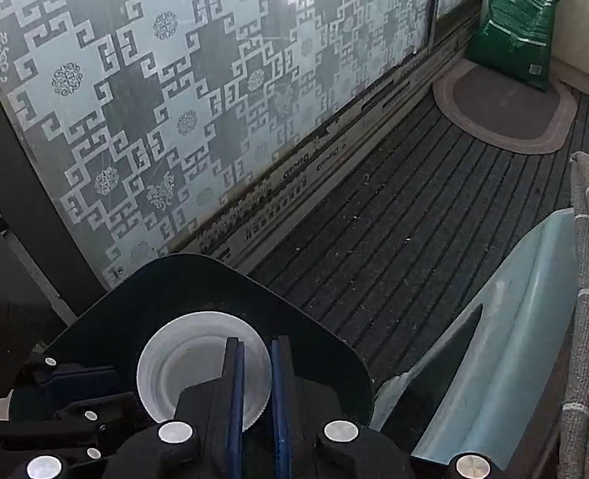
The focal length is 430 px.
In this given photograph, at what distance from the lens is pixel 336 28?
58.8 cm

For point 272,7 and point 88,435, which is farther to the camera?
point 272,7

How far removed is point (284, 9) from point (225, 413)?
50.5 cm

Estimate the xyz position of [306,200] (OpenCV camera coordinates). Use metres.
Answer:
(0.021, -0.067, 0.729)

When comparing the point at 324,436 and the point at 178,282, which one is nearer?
the point at 324,436

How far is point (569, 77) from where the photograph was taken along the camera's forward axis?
3.569 ft

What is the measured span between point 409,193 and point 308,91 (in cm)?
29.7

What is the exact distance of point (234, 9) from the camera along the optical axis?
41.2 cm

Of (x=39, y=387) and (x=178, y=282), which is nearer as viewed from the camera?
(x=39, y=387)

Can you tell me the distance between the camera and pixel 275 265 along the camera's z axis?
69.1 cm

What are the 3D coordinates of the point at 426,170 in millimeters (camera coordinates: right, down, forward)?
(269, -139, 833)

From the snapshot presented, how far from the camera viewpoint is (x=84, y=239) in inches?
15.78

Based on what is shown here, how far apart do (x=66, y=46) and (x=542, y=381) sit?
0.372 meters

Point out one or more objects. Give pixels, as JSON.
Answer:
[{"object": "white cup", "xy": [181, 367]}]

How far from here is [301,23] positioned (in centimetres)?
51.6

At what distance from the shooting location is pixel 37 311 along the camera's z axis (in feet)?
0.364

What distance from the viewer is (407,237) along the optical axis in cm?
72.3

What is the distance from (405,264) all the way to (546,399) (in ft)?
1.900
